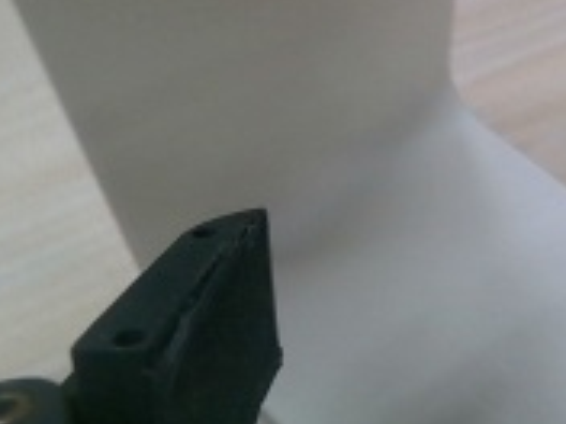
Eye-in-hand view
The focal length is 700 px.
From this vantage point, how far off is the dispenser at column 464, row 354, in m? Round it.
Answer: Approx. 0.17 m
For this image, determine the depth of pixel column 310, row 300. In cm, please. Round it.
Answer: Approx. 18 cm
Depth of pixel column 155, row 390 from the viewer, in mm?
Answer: Approx. 68 mm
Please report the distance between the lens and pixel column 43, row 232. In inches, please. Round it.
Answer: Approx. 8 in
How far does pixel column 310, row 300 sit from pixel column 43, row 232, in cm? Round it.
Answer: Approx. 8 cm
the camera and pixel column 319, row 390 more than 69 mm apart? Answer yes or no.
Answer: Yes
